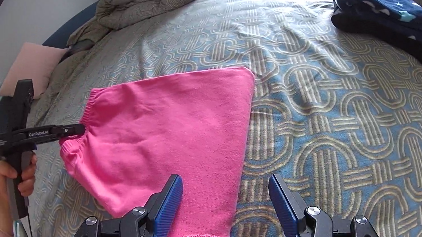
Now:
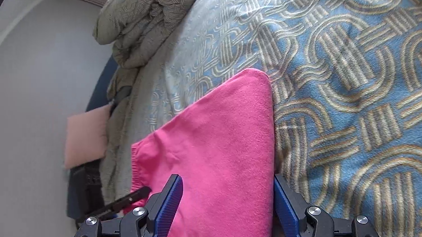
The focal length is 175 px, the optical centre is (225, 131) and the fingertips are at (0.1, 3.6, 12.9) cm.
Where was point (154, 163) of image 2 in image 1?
[112, 111]
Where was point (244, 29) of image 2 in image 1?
[241, 43]
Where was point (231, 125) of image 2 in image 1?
[224, 94]
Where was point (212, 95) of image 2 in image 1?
[208, 72]
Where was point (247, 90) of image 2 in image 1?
[242, 79]
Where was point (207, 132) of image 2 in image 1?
[196, 95]
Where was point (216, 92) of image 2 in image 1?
[213, 71]
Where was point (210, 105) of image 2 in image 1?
[204, 78]
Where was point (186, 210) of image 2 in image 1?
[153, 150]
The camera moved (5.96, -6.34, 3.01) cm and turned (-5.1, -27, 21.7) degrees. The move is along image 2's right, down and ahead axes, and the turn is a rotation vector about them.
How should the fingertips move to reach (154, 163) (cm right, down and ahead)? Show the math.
Match in image 1: (112, 111)
Lens distortion: too large to triangulate
Depth by eye: about 26.3 cm
Right of the camera: about -11.6 cm
Down from the camera: about 5.2 cm
Offset = (right, down, depth) - fingertips = (-11.6, 5.2, 26.3) - (0.1, 3.6, 12.9) = (-11.7, 1.6, 13.4) cm
If I closed now, would that point be between the fingertips? no
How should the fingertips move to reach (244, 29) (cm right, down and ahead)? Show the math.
Match in image 1: (241, 43)
Lens distortion: too large to triangulate
Depth by eye: about 21.8 cm
Right of the camera: about 2.8 cm
Down from the camera: about -14.6 cm
Offset = (right, down, depth) - fingertips = (2.8, -14.6, 21.8) - (0.1, 3.6, 12.9) = (2.7, -18.2, 8.9) cm
If I closed now, would that point be between the fingertips? no
